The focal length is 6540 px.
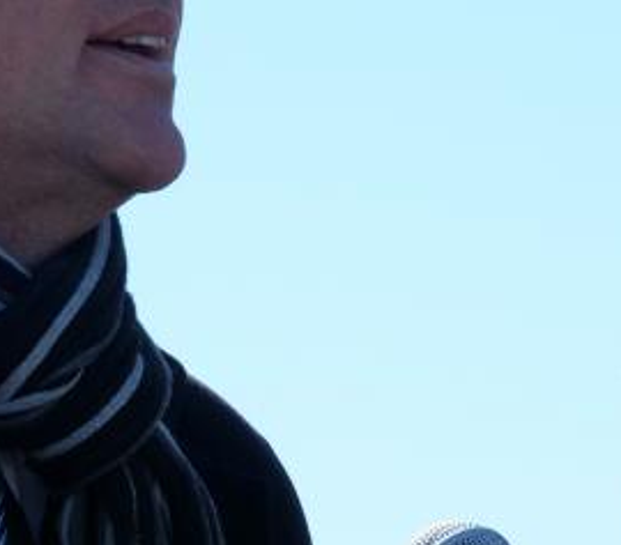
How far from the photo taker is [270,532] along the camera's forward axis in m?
9.93

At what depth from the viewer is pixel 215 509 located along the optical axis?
9756 mm

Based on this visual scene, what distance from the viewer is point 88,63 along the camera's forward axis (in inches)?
374

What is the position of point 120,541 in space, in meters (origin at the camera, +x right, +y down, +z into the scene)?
(-0.27, 0.38, 9.22)

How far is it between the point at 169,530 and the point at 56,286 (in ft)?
1.40

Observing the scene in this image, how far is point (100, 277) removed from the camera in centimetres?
956

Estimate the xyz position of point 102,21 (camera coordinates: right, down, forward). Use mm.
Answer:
(-302, -364, 9506)

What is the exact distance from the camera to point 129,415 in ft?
30.3

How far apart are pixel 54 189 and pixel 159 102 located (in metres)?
0.20

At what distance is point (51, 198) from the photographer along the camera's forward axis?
952 cm

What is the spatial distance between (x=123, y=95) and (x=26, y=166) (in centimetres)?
17

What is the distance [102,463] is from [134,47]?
0.80 m

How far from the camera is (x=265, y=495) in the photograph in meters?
10.0

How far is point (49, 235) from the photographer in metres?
9.62

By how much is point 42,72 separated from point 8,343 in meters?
0.61

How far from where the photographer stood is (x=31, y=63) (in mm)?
9430

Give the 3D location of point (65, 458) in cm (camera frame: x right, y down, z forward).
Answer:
(-34, 26, 905)
